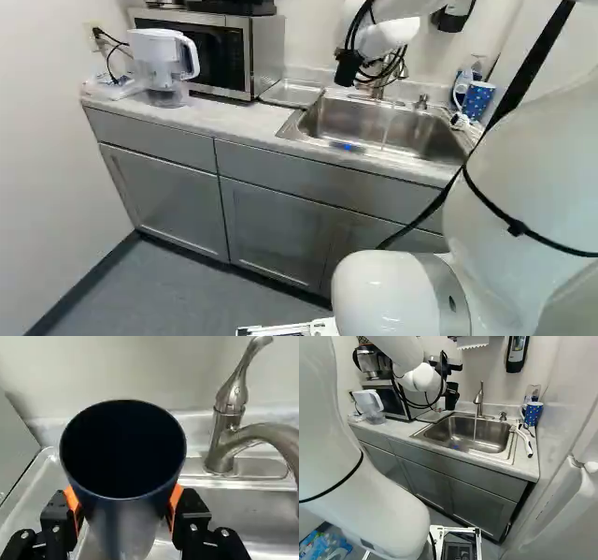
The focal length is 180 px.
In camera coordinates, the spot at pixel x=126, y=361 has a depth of 39.5 centimeters.
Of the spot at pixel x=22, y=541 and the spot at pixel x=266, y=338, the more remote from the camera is the spot at pixel x=266, y=338.
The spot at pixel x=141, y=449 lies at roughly 17.0 centimeters from the camera.
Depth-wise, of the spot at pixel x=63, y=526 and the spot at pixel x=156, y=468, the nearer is the spot at pixel x=63, y=526.
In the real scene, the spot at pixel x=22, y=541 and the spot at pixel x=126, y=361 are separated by 38.0 centimeters, point to point.
